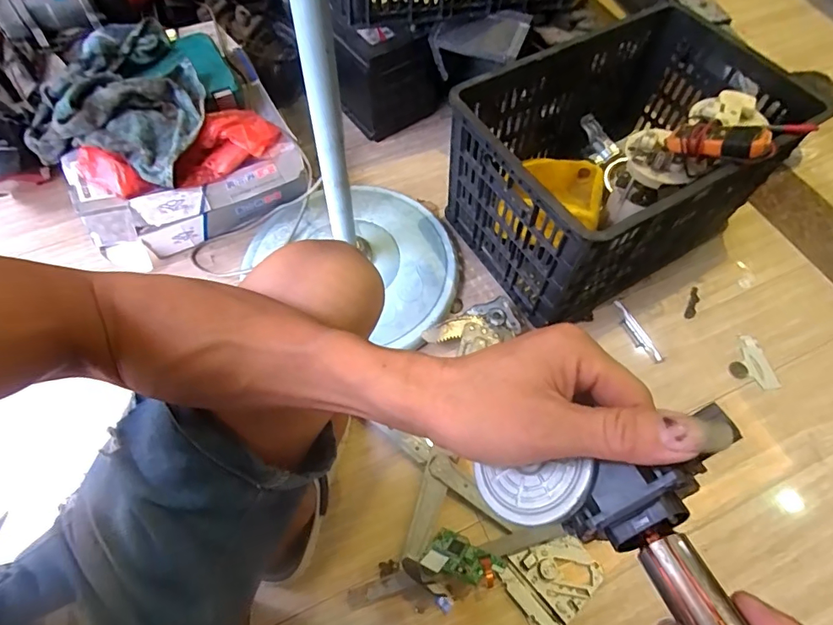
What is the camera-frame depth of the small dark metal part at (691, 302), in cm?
86.9
